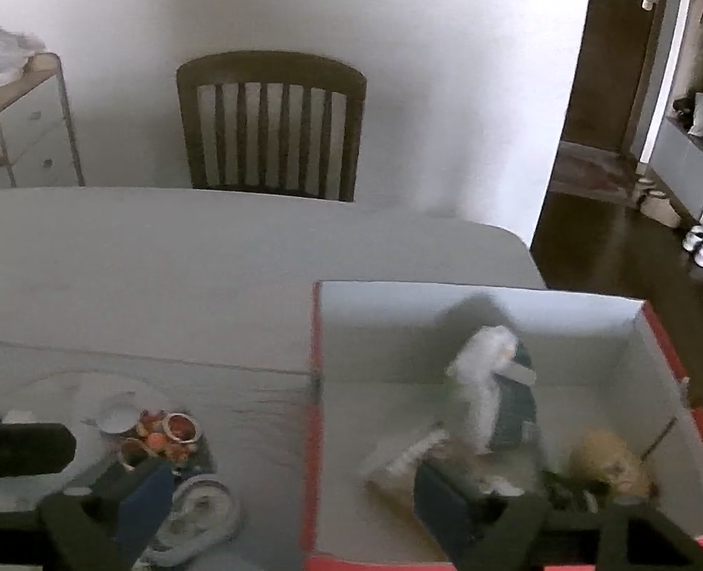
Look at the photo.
lens-to-spot at pixel (234, 401) distance: 0.43 m.
the spot at pixel (380, 127) depth estimate: 1.31 m.
the spot at pixel (164, 139) depth from viewpoint: 1.33 m.
the spot at pixel (683, 92) z distance from camera: 2.42 m.
the spot at pixel (56, 113) or the spot at pixel (668, 146) farther away: The spot at pixel (668, 146).
the spot at pixel (109, 440) range from camera: 0.39 m.
point-to-point distance the spot at pixel (109, 440)–the spot at pixel (234, 401): 0.11 m.
